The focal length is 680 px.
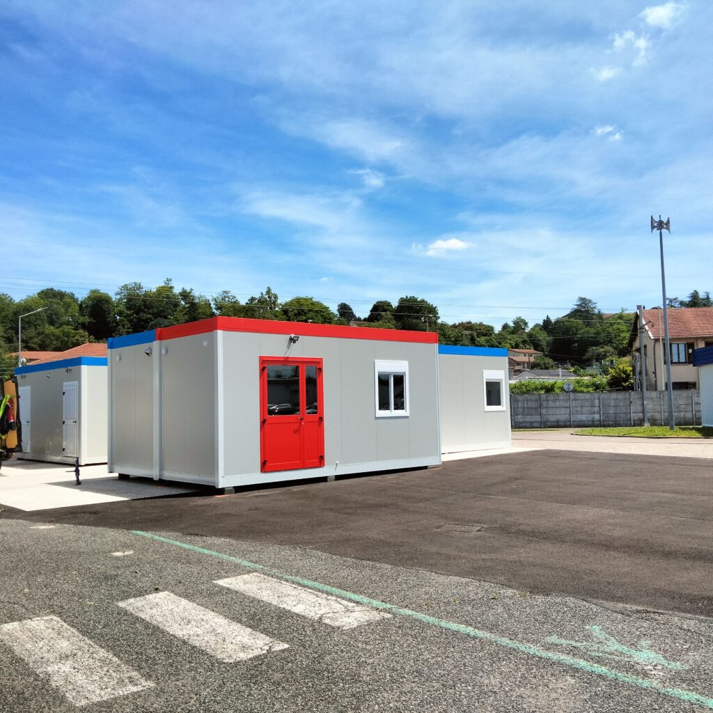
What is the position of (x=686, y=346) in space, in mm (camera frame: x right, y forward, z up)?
(23363, 47938, 715)

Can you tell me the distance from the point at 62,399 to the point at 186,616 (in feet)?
54.0

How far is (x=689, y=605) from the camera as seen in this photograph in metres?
5.13

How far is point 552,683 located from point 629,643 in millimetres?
891

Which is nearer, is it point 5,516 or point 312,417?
point 5,516

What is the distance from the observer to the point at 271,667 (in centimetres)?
394

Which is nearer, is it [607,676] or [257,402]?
[607,676]

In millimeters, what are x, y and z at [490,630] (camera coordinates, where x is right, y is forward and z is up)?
(906, 4570, -1851)

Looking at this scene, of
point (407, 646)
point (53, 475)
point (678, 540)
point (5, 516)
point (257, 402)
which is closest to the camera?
point (407, 646)

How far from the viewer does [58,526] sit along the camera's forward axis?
29.3 feet

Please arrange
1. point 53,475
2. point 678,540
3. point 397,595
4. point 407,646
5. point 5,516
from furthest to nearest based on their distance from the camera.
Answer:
point 53,475, point 5,516, point 678,540, point 397,595, point 407,646

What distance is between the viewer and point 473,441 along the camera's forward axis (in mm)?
20391

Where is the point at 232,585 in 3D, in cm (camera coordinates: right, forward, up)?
(-106, 579, -196)

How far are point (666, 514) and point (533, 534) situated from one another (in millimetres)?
2414

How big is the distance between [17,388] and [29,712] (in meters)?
18.5

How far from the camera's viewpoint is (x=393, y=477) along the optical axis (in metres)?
14.5

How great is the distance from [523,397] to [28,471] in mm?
26742

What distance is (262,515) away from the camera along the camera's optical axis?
972 cm

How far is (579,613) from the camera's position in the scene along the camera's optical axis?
195 inches

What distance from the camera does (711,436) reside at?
26.4 m

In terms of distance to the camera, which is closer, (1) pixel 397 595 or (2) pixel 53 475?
(1) pixel 397 595

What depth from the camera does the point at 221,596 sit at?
5.45 metres

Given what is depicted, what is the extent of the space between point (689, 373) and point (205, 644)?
162 feet
